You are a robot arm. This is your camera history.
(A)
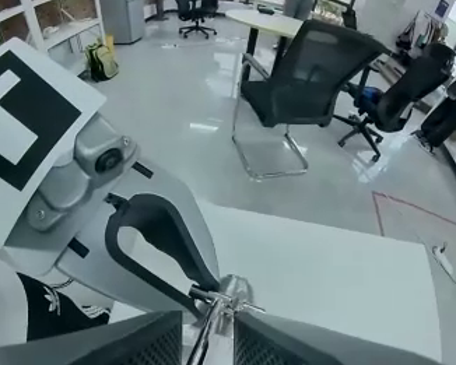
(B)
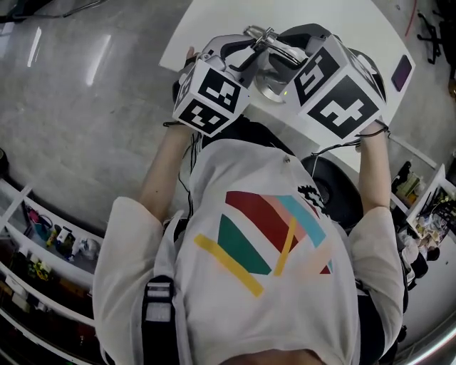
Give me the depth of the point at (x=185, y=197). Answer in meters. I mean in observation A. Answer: 0.17 meters.
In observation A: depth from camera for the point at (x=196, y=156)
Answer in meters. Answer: 1.68 meters.
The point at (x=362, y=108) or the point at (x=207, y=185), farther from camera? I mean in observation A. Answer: The point at (x=362, y=108).
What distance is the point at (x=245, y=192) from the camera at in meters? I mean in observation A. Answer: 1.51 meters.
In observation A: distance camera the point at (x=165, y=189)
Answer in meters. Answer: 0.15 meters.
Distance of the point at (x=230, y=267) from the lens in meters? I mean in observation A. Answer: 0.37 meters.
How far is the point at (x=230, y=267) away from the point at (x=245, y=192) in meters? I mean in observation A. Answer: 1.15 meters.
